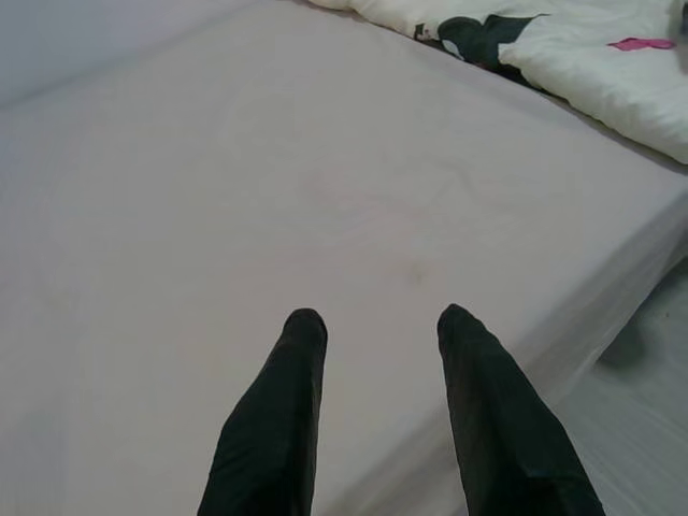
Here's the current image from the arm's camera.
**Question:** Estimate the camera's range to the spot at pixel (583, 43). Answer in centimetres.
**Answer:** I'd say 56.0 cm.

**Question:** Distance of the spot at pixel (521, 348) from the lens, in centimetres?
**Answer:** Roughly 40.1 cm.

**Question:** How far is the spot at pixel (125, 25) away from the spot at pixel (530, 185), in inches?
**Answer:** approx 31.2 in

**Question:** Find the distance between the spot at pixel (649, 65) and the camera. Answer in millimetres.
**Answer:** About 507 mm from the camera.

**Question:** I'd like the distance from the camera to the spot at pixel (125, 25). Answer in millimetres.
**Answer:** The spot at pixel (125, 25) sits about 820 mm away.

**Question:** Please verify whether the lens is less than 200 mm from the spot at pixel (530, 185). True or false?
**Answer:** False.

